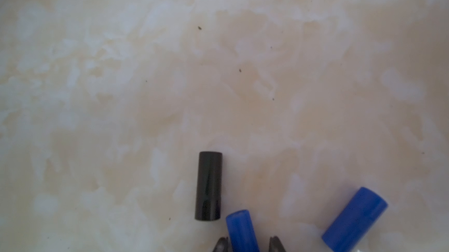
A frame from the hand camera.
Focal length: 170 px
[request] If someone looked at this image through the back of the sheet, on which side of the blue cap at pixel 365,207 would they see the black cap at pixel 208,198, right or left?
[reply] right
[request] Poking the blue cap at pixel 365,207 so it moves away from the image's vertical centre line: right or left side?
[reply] left
